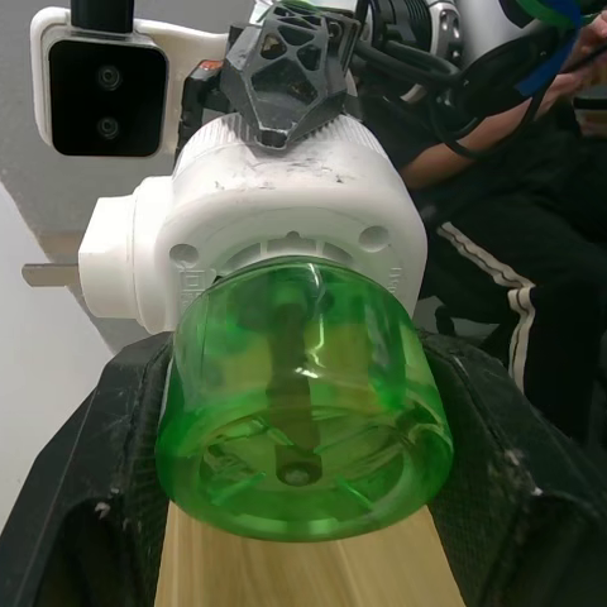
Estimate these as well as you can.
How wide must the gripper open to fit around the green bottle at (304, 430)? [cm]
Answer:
About 3.8 cm.
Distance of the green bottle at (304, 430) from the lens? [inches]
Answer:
About 2.6 in.
